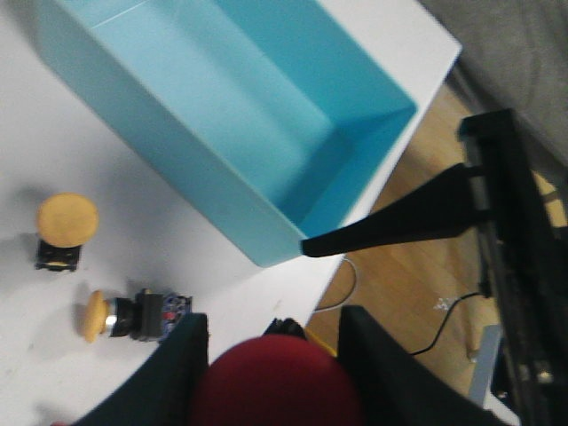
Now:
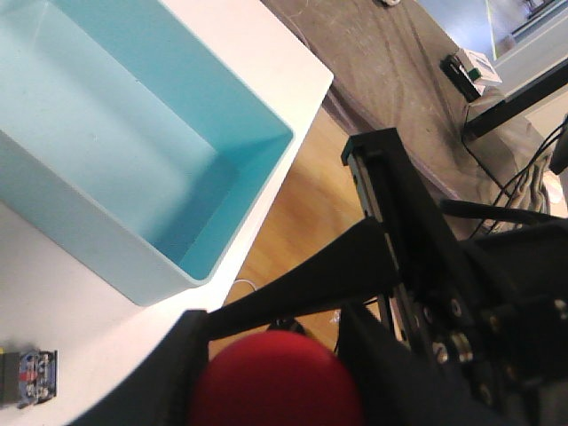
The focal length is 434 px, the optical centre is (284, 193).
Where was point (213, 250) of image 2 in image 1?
[329, 220]
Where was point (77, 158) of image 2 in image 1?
[210, 128]
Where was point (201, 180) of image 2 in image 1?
[318, 153]
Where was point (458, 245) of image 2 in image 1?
moved
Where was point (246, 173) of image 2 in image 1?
[362, 148]
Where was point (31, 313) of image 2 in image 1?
[170, 263]
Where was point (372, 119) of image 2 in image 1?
[500, 95]
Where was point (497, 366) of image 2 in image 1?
moved
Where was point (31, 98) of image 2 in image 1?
[174, 72]
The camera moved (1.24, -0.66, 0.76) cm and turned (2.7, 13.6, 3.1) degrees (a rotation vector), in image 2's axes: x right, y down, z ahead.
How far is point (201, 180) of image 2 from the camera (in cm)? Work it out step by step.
Same point in image 1: (318, 153)
Lens distortion: small
With the camera's turn undone = (318, 153) rotated by (-2.7, -13.6, -3.1) degrees = (213, 174)
Shift in x = 213 − 201 = 12 px
Pixels from centre = 213 − 284 = -71 px
Depth = (focal length × move right − pixels from centre × move ahead) / shift = (434 × 1.24 − (-71) × 0.76) / 12 = (538.16 − (-53.96)) / 12 = 592.12 / 12 = 49.3 cm
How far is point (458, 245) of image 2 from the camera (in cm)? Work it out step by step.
Same point in image 1: it moved, so can't triangulate
Estimated depth ≈ 14.6 cm
